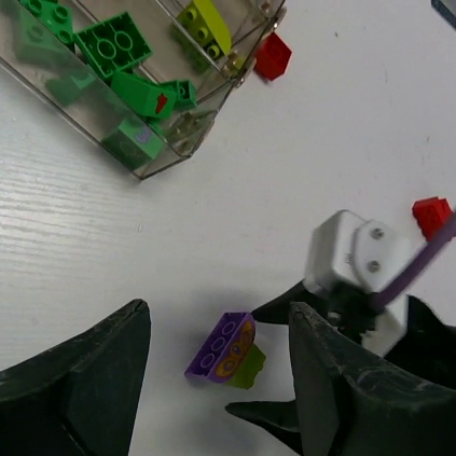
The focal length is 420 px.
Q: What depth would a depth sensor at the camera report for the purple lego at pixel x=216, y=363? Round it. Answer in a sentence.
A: Seen from the camera, the purple lego at pixel x=216, y=363 lies at a depth of 12 in.
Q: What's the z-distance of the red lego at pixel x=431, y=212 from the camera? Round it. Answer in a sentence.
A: The distance between the lens and the red lego at pixel x=431, y=212 is 23 in.
